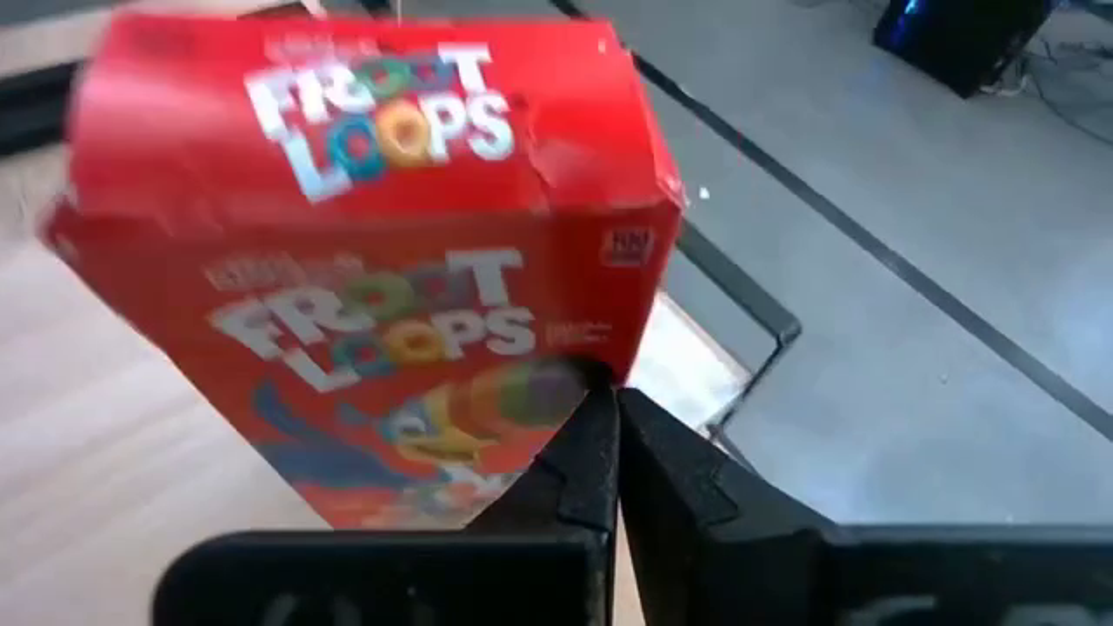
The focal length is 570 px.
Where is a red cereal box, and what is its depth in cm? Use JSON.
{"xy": [369, 214], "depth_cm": 6.7}
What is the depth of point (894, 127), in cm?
209.3
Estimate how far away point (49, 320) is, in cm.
18.6
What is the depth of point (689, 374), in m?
0.194
